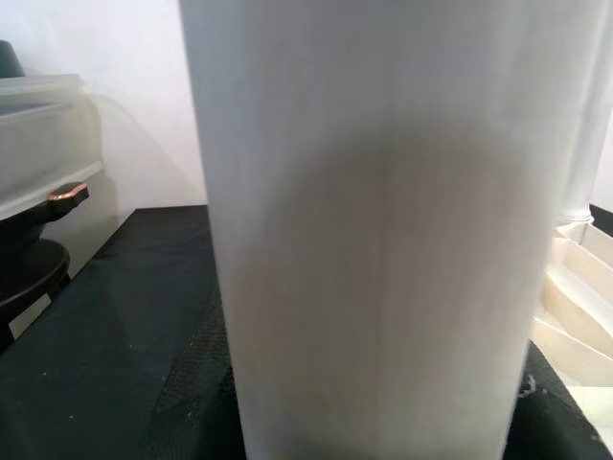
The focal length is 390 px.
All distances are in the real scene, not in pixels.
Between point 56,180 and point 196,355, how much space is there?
1.971 feet

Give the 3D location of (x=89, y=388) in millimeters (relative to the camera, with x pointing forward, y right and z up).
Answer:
(302, -170, -126)

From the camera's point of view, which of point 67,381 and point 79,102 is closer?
point 67,381

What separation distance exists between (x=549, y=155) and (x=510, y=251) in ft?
0.044

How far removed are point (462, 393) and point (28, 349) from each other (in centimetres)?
40.4

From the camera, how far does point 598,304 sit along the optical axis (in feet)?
1.165

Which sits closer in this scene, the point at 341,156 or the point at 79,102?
the point at 341,156

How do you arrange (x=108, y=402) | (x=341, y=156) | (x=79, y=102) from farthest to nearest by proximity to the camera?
(x=79, y=102), (x=108, y=402), (x=341, y=156)

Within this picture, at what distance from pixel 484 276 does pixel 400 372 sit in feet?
0.062

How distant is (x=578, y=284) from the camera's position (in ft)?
1.281

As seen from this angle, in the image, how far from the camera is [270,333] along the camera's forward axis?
61 millimetres

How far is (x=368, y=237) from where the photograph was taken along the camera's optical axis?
5.1 cm

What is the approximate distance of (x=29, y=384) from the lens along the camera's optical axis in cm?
30.9

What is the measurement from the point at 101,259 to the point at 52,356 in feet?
0.568

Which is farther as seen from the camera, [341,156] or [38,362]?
[38,362]

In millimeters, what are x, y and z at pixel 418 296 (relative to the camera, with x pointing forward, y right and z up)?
(54, 15, -10)

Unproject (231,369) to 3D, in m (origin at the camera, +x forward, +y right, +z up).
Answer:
(0.067, -0.013, -0.025)

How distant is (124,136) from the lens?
0.668m

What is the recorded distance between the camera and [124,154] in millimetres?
680

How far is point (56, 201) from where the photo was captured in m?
0.524

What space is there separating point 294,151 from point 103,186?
74.7 cm

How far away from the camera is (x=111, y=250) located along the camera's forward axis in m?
0.509

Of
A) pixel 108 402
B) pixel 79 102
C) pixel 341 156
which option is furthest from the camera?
pixel 79 102
